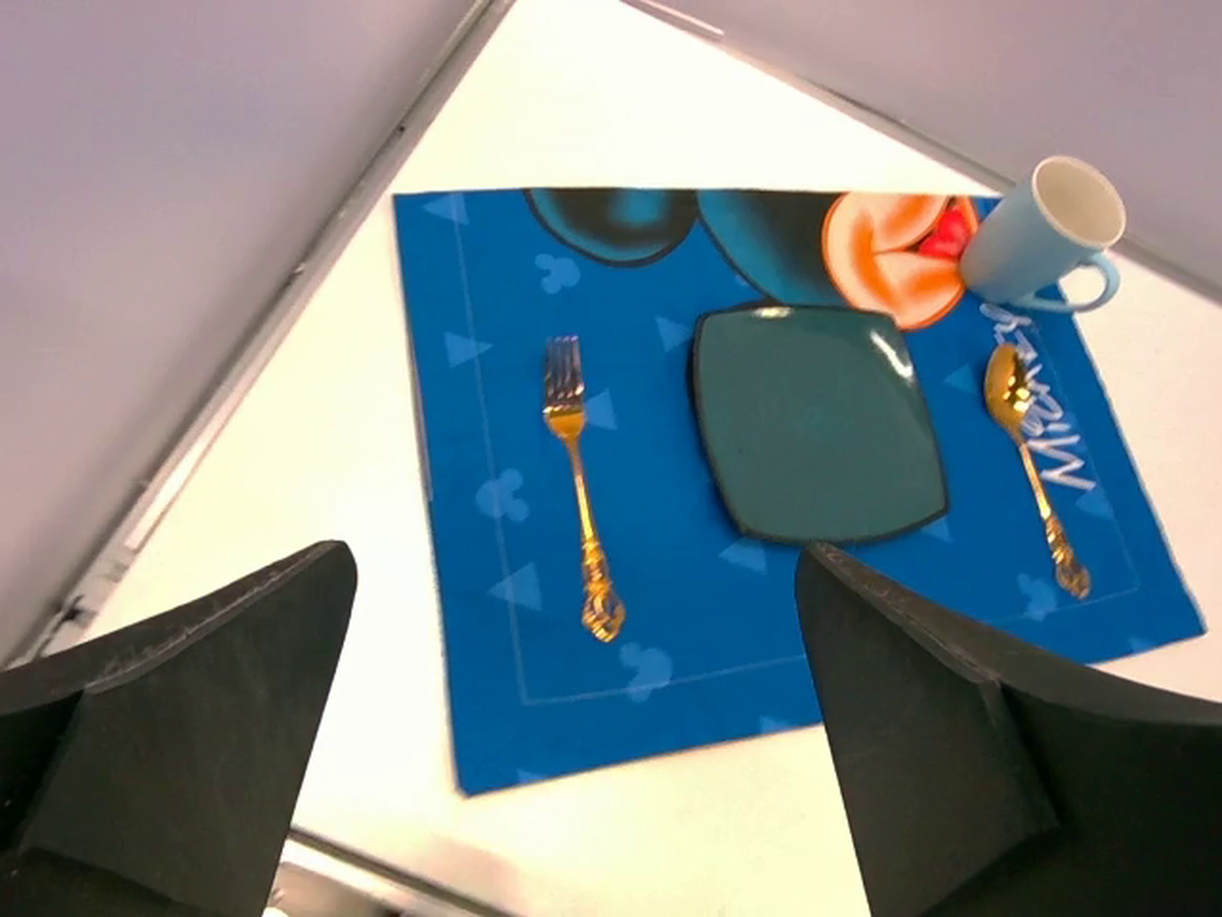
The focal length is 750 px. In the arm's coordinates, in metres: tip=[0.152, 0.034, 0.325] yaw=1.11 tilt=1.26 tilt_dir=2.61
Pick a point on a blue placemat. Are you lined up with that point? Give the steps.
Blue placemat: pixel (707, 663)
Spot straight below the gripper: (476, 690)
Gap right in the image ≈ 0.144 m
Gap up in the image ≈ 0.020 m
Image right, in the arm's axes = (cos(yaw), sin(yaw)) = (cos(1.11), sin(1.11)) = (0.445, 0.896)
Image up, in the arm's axes = (-sin(yaw), cos(yaw)) = (-0.896, 0.445)
Move = gap right × image right + gap up × image up = 0.144 × (0.445, 0.896) + 0.020 × (-0.896, 0.445) = (0.046, 0.138) m
New position = tip + move = (0.152, 0.034) + (0.046, 0.138) = (0.198, 0.172) m
Distance to move = √(0.046² + 0.138²) = 0.145 m
Lined up (within 0.02 m)? 0.145 ≥ 0.02, so no
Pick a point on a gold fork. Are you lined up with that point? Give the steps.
Gold fork: pixel (562, 367)
Spot straight below the gripper: (476, 690)
Gap right in the image ≈ 0.045 m
Gap up in the image ≈ 0.218 m
Image right, in the arm's axes = (cos(yaw), sin(yaw)) = (cos(1.11), sin(1.11)) = (0.445, 0.896)
Image up, in the arm's axes = (-sin(yaw), cos(yaw)) = (-0.896, 0.445)
Move = gap right × image right + gap up × image up = 0.045 × (0.445, 0.896) + 0.218 × (-0.896, 0.445) = (-0.175, 0.137) m
New position = tip + move = (0.152, 0.034) + (-0.175, 0.137) = (-0.023, 0.171) m
Distance to move = √((-0.175)² + 0.137²) = 0.222 m
Lined up (within 0.02 m)? 0.222 ≥ 0.02, so no
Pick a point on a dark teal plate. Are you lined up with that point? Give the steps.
Dark teal plate: pixel (816, 430)
Spot straight below the gripper: (476, 690)
Gap right in the image ≈ 0.231 m
Gap up in the image ≈ 0.185 m
Image right, in the arm's axes = (cos(yaw), sin(yaw)) = (cos(1.11), sin(1.11)) = (0.445, 0.896)
Image up, in the arm's axes = (-sin(yaw), cos(yaw)) = (-0.896, 0.445)
Move = gap right × image right + gap up × image up = 0.231 × (0.445, 0.896) + 0.185 × (-0.896, 0.445) = (-0.063, 0.289) m
New position = tip + move = (0.152, 0.034) + (-0.063, 0.289) = (0.089, 0.323) m
Distance to move = √((-0.063)² + 0.289²) = 0.296 m
Lined up (within 0.02 m)? 0.296 ≥ 0.02, so no
